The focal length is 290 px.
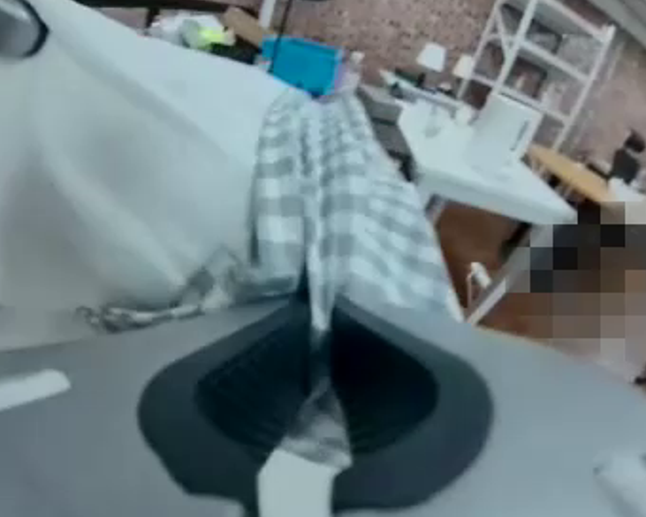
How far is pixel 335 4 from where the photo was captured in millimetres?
1939

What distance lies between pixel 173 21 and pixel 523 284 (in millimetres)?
2244

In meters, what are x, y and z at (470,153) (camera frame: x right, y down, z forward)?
(0.473, -0.308, 0.804)

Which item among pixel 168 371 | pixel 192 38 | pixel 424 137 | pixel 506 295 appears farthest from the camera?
pixel 506 295

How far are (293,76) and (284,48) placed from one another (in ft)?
0.370

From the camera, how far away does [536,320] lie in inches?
59.39

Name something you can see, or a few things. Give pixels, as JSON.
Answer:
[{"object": "checked pillowcase", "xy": [331, 187]}, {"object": "pillow", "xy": [54, 158]}]

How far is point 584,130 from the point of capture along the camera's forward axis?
247.9cm

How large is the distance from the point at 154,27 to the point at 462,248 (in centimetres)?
203.0

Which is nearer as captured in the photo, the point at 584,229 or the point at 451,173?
the point at 451,173

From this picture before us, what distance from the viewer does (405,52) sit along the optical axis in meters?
2.206

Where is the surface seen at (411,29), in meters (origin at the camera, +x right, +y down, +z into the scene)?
(0.876, -2.099, 2.045)

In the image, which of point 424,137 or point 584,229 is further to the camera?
point 584,229

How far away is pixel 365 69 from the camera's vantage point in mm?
2355

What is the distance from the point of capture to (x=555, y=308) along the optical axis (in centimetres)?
161.9

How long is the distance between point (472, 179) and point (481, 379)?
797mm

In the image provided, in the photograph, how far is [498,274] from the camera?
1014 mm

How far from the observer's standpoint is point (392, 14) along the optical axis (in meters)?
1.961
